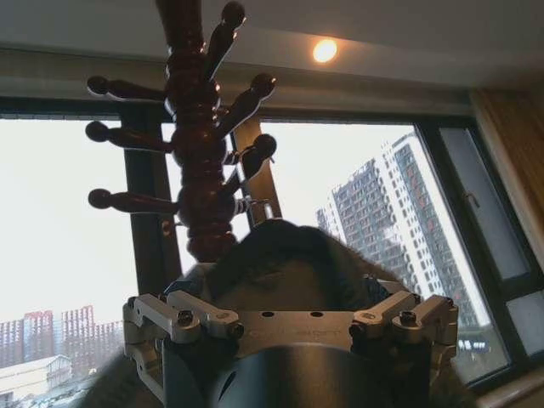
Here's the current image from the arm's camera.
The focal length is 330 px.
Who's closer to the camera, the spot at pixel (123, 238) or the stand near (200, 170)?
the stand near (200, 170)
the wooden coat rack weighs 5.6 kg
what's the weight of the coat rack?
5.6 kg
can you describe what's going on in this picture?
a metal gripper at the bottom is pointed up at a dark reddish-brown wooden coat rack with knobbed pegs, and something dark and fuzzy is hanging just below the pegs. behind it are dark-framed windows looking out on tall apartment buildings under a bright white sky. a round light is on in the ceiling.
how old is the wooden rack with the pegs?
can't tell its age from a photo
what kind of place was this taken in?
indoors, by some large windows
